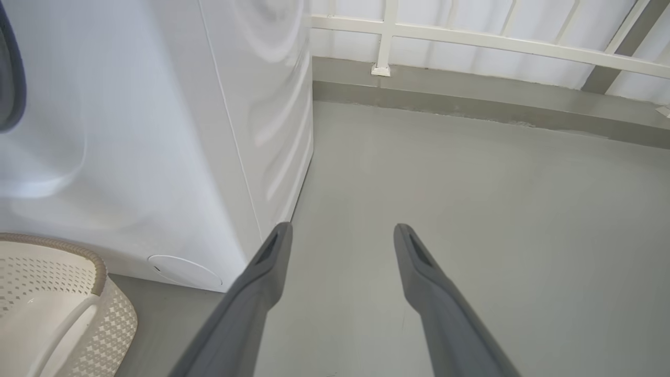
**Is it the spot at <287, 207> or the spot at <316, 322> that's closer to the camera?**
I'd say the spot at <316, 322>.

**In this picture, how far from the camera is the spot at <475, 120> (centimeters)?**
About 84.7 centimetres.

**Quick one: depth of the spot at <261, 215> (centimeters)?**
Estimated at 35.9 centimetres.

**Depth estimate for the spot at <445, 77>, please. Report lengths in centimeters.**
91.9 centimetres.

